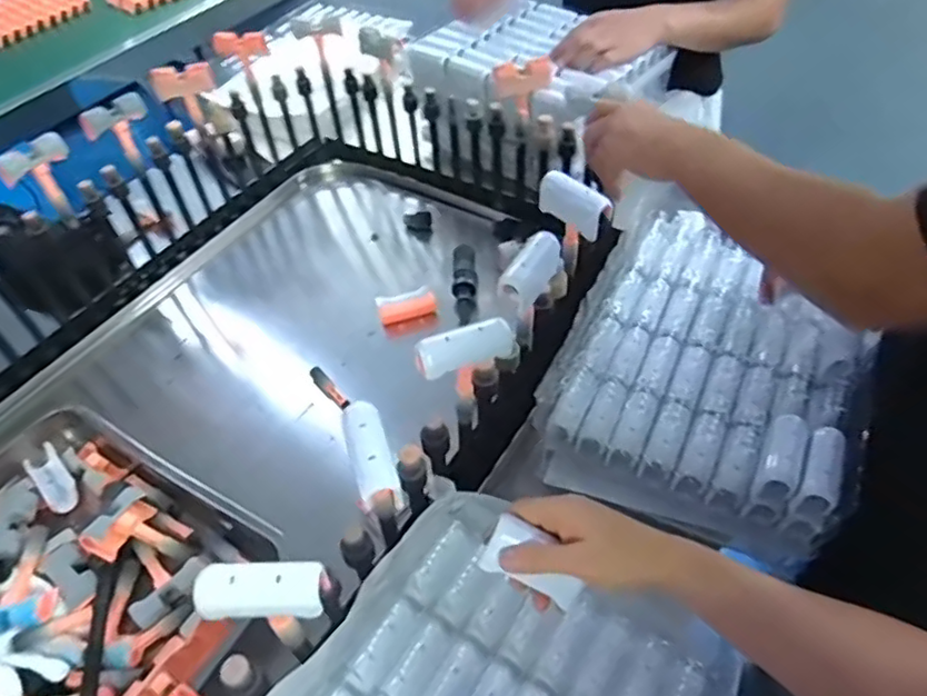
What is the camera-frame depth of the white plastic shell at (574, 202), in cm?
67.1
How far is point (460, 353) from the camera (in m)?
0.522
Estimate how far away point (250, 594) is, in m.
0.396
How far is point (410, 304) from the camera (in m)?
0.906
